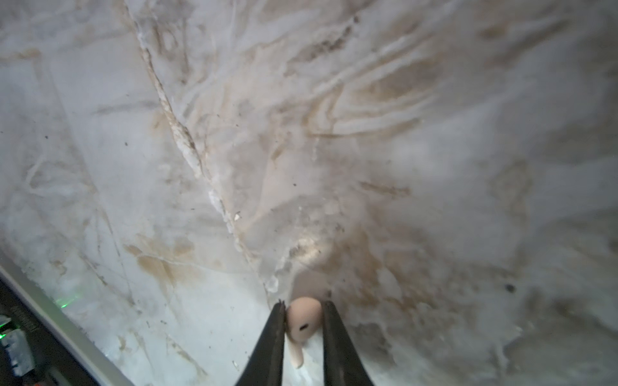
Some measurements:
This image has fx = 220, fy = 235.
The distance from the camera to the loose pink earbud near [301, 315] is ten centimetres.
